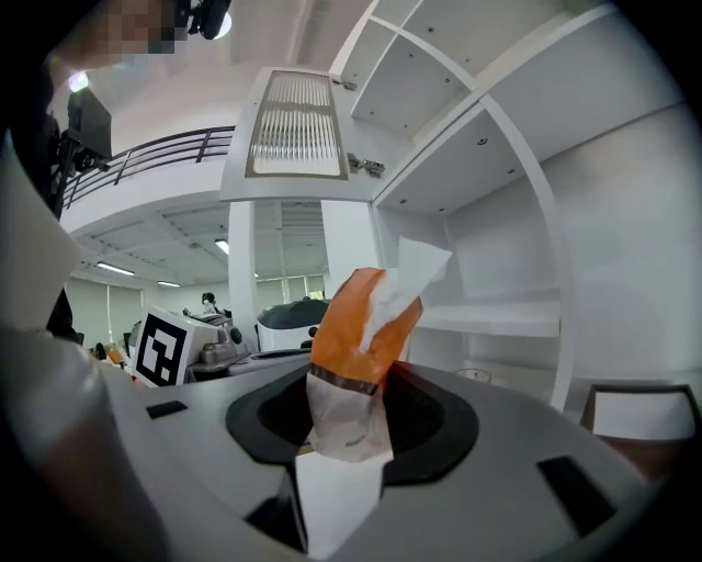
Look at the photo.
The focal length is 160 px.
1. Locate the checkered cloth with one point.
I can't find the checkered cloth in this picture.
2. Where in the image can you see the pack?
(362, 317)
3. What's the camera's distance to point (484, 260)? Answer in a sentence.
That's 13.5 inches.
4. What distance separates point (349, 176) from the camera? Answer in a sentence.
The camera is 12.8 inches from point (349, 176).
